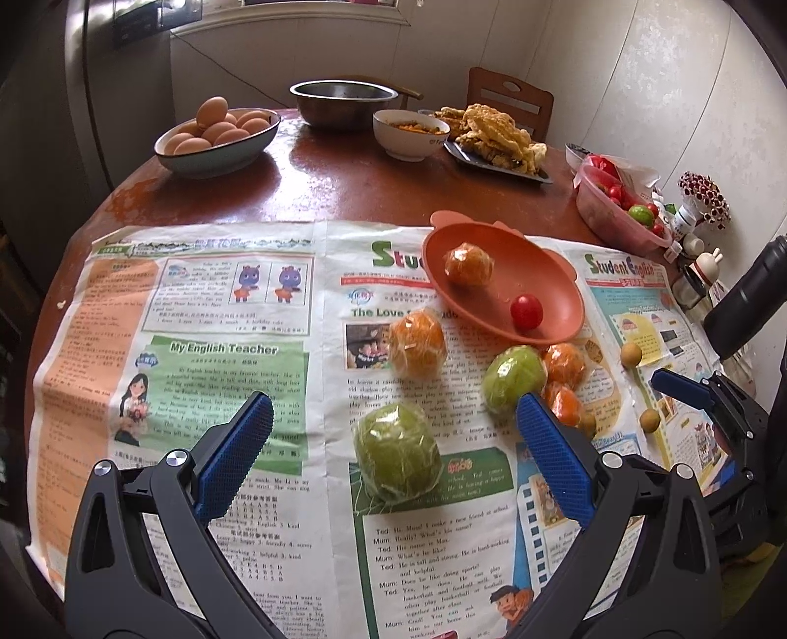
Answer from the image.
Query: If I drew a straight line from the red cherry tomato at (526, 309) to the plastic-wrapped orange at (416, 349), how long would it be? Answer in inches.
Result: about 4.4in
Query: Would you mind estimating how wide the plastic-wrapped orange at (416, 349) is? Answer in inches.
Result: about 1.4in
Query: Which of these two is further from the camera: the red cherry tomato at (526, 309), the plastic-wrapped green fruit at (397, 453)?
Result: the red cherry tomato
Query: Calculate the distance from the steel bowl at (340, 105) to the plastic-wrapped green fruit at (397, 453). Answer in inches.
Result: about 18.2in
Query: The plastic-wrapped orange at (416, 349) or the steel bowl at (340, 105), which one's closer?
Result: the plastic-wrapped orange
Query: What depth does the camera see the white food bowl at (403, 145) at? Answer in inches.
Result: about 14.5in
